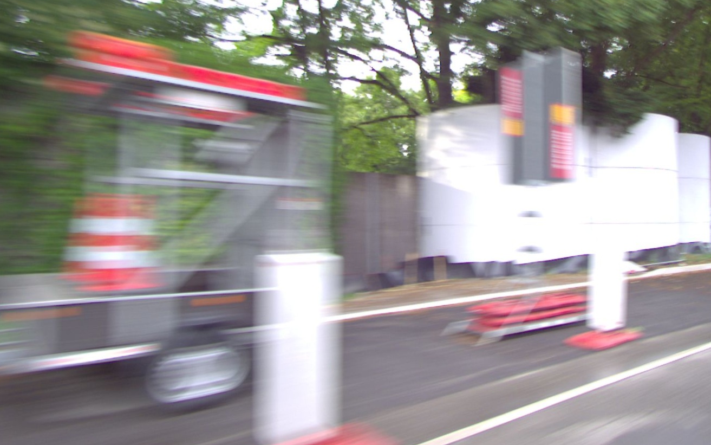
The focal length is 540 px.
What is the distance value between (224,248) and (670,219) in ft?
43.9

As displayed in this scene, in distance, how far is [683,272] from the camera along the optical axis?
1264cm

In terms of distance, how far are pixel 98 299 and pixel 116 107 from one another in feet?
6.96

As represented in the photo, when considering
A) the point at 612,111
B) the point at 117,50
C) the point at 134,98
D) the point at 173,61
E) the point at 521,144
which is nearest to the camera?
the point at 117,50

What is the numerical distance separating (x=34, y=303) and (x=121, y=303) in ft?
6.21

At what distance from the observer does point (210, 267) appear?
621 cm

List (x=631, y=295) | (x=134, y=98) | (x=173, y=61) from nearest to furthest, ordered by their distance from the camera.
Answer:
(x=173, y=61), (x=134, y=98), (x=631, y=295)

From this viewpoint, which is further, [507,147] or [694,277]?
[694,277]

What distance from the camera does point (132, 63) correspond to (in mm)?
4021

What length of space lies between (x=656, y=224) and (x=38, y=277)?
14653 mm

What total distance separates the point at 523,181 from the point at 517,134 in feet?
2.15

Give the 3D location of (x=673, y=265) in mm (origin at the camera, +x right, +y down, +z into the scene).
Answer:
(8174, 1054, 13042)

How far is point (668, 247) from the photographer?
14294 mm

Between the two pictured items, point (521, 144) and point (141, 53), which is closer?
point (141, 53)

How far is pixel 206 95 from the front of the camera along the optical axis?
14.1 feet

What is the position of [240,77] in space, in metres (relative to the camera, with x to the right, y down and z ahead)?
(-0.93, -1.14, 4.51)

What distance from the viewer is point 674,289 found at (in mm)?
10089

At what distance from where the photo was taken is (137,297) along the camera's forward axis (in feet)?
19.1

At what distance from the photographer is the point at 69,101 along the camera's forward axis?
204 inches

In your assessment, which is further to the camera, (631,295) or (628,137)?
(628,137)

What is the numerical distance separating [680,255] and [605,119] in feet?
14.1

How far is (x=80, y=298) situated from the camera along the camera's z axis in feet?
13.2

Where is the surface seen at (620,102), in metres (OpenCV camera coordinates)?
(6.73, -2.93, 13.00)
